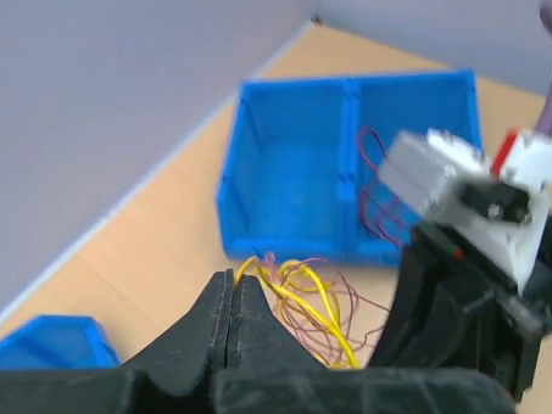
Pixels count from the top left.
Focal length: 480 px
Operator: What's the distance to the point at (155, 57) from the camera position? Tell me briefly.
Robot: 26.1 inches.
Operator: is the point at (92, 410) closer than 2.5 inches to the camera
Answer yes or no.
Robot: yes
Operator: Guess how far the point at (87, 4) is from the lens. Tell me briefly.
Robot: That's 21.6 inches.
